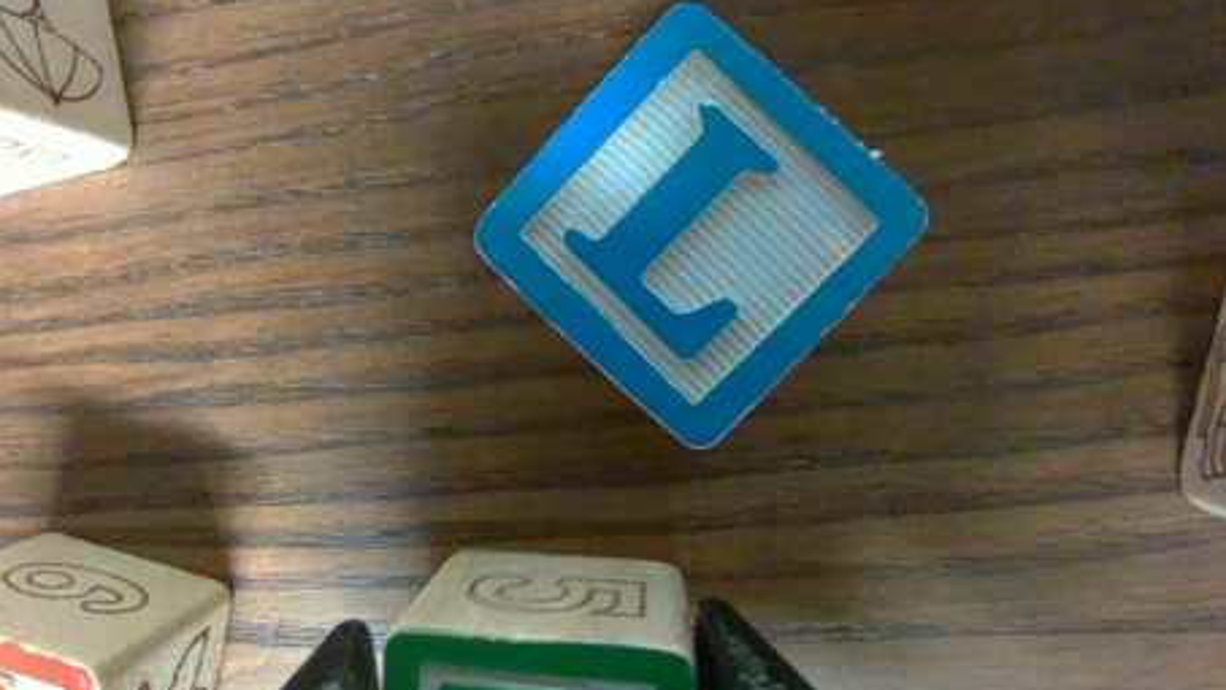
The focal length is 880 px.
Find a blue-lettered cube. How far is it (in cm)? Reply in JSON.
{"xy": [699, 225], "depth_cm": 7.9}
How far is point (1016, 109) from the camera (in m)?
0.102
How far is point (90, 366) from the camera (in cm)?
12.3
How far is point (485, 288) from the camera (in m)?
0.113
